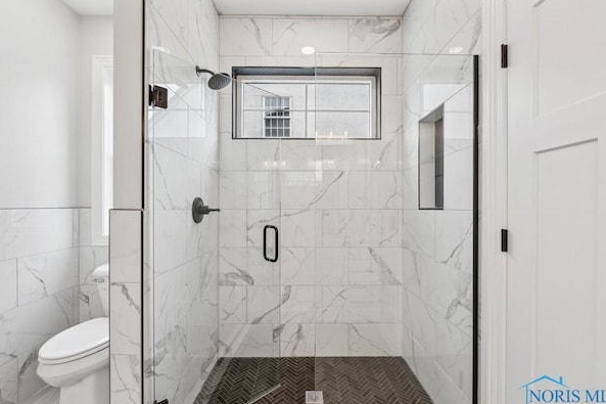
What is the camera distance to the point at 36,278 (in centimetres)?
210

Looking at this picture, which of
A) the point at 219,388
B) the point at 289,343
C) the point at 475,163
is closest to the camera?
the point at 475,163

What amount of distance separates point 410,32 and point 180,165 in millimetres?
1947

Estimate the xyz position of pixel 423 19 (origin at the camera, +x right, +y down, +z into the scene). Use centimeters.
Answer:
(80, -121, 217)

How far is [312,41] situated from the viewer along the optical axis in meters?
2.67

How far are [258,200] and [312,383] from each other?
1.23 meters

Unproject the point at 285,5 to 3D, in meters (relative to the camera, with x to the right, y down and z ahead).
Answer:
(-0.13, -1.51, 2.51)

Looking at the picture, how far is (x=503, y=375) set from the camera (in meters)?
1.33

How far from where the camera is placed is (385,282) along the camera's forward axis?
1729 mm

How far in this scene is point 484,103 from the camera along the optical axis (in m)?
1.41

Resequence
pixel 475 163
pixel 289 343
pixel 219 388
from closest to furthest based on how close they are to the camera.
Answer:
1. pixel 475 163
2. pixel 219 388
3. pixel 289 343

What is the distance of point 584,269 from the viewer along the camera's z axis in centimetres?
94

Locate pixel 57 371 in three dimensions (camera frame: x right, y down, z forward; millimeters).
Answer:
(-1260, 873, 1668)

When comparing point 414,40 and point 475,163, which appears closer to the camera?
point 475,163

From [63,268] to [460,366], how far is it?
8.54ft

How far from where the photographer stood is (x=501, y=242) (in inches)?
52.2

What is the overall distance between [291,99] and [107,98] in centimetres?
146

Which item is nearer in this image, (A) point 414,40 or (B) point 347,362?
(B) point 347,362

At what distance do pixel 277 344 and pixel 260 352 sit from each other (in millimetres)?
130

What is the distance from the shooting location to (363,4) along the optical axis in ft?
8.12

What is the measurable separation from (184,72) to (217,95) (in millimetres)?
265

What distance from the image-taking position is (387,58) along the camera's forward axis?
170 centimetres
